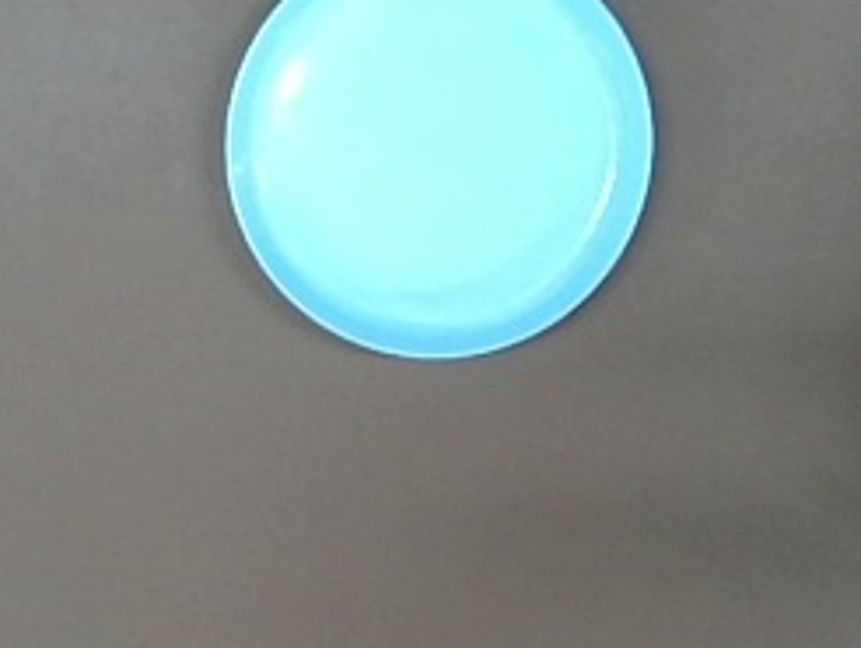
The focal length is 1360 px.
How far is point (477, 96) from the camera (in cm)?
60.1
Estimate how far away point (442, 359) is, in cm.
60.9
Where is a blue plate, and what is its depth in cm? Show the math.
Location: (439, 127)
Edge pixels: (229, 143), (652, 143)
Apparent size = 652 - 229 = 423 px
Real size ≈ 18.5 cm
Depth = focal length · real size / apparent size = 1360 · 18.5 / 423 = 59.5 cm
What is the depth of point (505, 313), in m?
0.612
